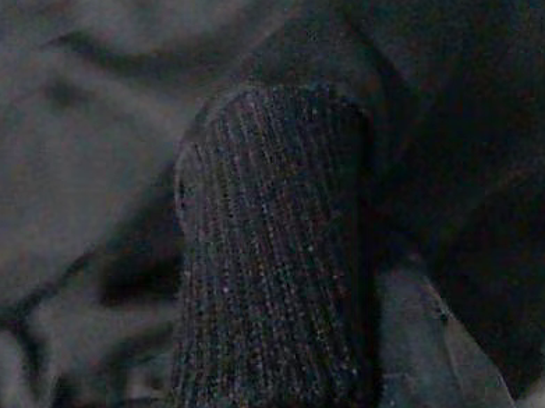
what is distance of the point at x=279, y=135 to the camera
Give it in mm. -> 69
Can you tell how far the point at x=354, y=91 is from the camera in mm? -> 79
How much distance lies between the point at x=279, y=135 and the point at x=322, y=234, point to point in mm? -> 14
Depth of the point at x=322, y=234 from the viewer in mm? -> 63
Work out how far the point at x=195, y=167 is from the camera's viewpoint. Give it in mm. -> 73
Tell me the distance between the camera and the point at x=283, y=127. Give it in mm. -> 69
How far is the point at x=204, y=215 from where the picture was taken in mm? -> 67
From where this photo was taken, how far away is the point at x=360, y=295 in mm? -> 63
